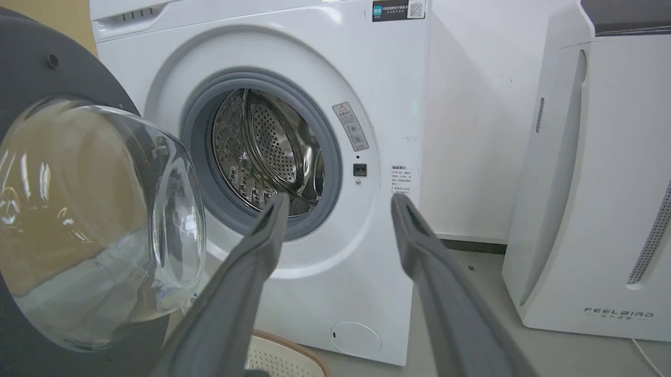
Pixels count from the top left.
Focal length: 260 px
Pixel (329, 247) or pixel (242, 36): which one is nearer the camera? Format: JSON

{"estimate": "pixel (242, 36)"}

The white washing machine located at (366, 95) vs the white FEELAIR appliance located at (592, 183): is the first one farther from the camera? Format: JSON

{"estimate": false}

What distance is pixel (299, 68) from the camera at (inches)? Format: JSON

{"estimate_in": 15.7}

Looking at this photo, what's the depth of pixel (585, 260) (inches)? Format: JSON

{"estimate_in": 20.6}

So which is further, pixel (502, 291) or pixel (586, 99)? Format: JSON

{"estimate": "pixel (502, 291)"}

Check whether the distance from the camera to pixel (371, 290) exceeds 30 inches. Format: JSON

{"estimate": false}

